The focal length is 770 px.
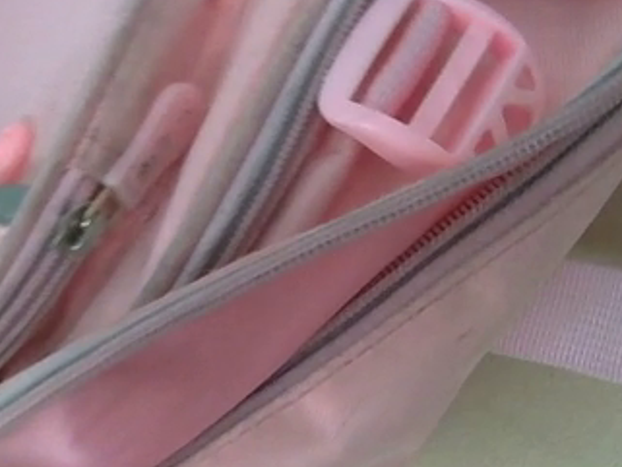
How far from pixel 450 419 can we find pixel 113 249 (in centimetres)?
12.7

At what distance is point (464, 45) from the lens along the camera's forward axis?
15.5 cm

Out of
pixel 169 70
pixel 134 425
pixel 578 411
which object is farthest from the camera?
pixel 578 411

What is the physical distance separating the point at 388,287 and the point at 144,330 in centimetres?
5.0

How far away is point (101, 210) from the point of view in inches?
6.12

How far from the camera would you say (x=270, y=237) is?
0.152m

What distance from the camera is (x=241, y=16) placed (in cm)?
17.1

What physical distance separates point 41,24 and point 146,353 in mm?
112

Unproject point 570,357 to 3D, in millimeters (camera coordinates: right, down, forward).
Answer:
(72, 35, 221)

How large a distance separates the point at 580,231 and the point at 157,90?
94mm

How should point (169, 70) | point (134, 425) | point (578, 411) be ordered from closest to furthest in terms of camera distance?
point (134, 425), point (169, 70), point (578, 411)

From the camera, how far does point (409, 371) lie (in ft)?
0.504

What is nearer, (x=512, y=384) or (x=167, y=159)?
(x=167, y=159)

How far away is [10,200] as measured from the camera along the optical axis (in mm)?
163

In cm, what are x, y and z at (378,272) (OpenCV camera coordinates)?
(1.3, 0.8, 15.1)

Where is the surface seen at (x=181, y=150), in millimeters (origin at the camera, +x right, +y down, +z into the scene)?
(-28, -18, 164)

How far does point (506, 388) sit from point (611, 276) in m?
0.043

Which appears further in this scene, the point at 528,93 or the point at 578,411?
the point at 578,411

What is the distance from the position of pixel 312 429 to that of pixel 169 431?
0.028 metres

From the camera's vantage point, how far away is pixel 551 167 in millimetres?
151

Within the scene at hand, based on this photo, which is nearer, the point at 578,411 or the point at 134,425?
the point at 134,425

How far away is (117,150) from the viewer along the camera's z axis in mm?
158

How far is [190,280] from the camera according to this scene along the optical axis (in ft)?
0.490
